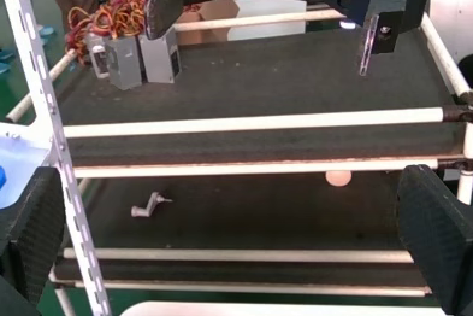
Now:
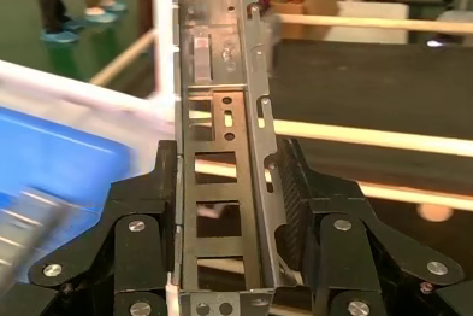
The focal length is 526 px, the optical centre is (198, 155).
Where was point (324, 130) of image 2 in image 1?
[214, 123]
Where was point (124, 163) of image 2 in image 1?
out of view
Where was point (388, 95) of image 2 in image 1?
[272, 84]
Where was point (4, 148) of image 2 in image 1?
out of view
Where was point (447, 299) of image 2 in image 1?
on the gripper
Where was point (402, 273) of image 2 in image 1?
on the gripper
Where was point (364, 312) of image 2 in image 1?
on the gripper
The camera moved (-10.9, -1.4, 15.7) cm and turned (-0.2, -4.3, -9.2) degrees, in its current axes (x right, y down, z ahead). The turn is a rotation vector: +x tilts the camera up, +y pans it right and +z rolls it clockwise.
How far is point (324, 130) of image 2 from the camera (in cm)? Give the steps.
Match in image 1: (214, 123)
Lens distortion: small
Corrected for the turn = (214, 123) rotated by (0.2, 4.3, 9.2) degrees = (259, 127)
Shift in x = 259 - 324 = -65 px
Pixels from centre = 259 - 198 = 61 px
Depth = (focal length * move right - pixels from centre * move ahead) / shift = (526 * (-10.9) - 61 * 15.7) / (-65) = (-5733.4 - 957.7) / (-65) = -6691.1 / (-65) = 102.9 cm
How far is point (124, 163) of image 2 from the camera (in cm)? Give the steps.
Match in image 1: out of view, so can't triangulate
Estimated depth ~ 36.7 cm
